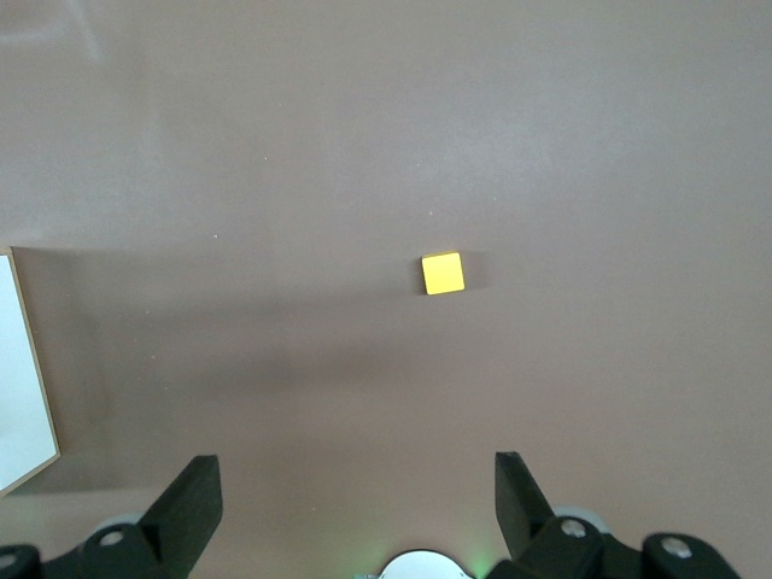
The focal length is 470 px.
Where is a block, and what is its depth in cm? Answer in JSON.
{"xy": [443, 272], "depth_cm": 62.9}
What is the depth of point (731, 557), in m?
0.700
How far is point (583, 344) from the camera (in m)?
0.664
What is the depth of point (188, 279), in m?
0.698
